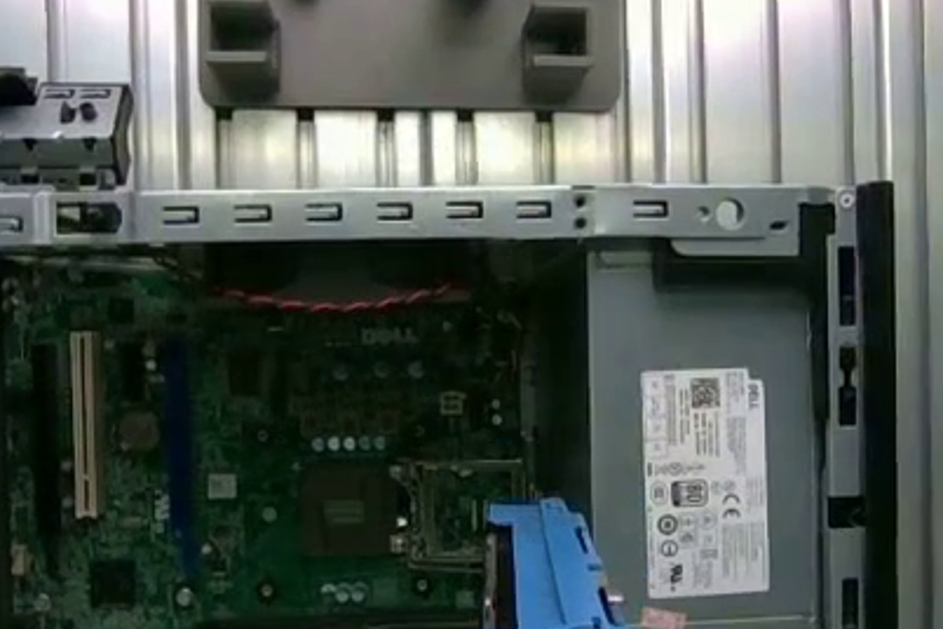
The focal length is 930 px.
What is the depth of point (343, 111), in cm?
46.0
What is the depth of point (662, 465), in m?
0.316
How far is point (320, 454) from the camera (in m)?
0.444
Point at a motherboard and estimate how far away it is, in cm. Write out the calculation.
Location: (259, 477)
Opposite edges: (10, 515), (489, 503)
Apparent size = √((489 - 10)² + (515 - 503)²) = 479 px
Actual size ≈ 22.6 cm
Distance = focal length · actual size / apparent size = 930 · 22.6 / 479 = 43.9 cm
